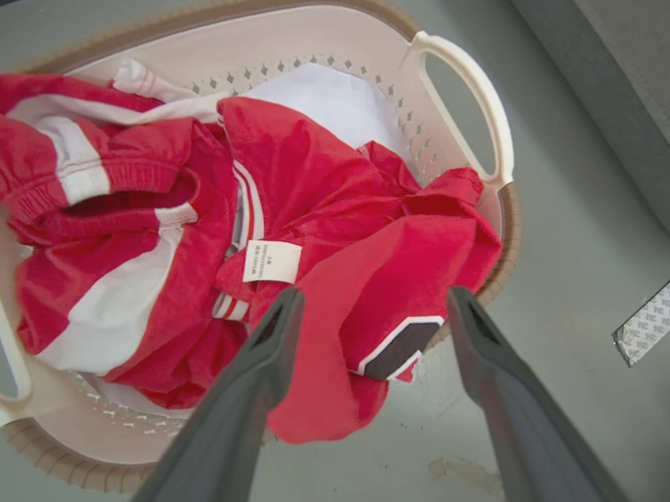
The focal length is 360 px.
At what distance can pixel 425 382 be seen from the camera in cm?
32.7

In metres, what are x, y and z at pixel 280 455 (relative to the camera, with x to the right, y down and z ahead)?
(-0.048, 0.178, 0.303)

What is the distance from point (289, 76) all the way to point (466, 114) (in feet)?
0.734

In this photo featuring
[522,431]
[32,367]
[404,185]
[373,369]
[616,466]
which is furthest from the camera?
[616,466]

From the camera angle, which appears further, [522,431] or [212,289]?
[212,289]

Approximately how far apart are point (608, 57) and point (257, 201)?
345 mm

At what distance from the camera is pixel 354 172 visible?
0.237 meters

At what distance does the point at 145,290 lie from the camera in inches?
7.84

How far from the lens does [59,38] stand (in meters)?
0.379

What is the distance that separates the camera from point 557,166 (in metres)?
0.397

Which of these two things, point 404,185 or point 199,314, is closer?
point 199,314

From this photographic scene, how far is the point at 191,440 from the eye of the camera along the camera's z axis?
2.45 inches

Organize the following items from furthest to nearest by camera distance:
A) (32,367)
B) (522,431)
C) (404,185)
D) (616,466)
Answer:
(616,466), (404,185), (32,367), (522,431)

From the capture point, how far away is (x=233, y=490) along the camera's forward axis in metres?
0.061

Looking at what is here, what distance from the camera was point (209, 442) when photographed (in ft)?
0.204

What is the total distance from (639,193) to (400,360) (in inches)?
17.19

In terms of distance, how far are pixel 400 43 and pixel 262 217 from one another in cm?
15.0

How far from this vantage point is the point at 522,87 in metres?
0.417

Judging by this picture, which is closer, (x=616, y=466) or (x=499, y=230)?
(x=499, y=230)

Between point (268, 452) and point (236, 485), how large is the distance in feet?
0.909

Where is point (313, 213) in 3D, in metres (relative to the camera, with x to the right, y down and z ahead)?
(-0.013, -0.024, 0.233)

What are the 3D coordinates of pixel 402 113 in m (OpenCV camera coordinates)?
(0.053, -0.108, 0.279)

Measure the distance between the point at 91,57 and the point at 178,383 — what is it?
0.649ft
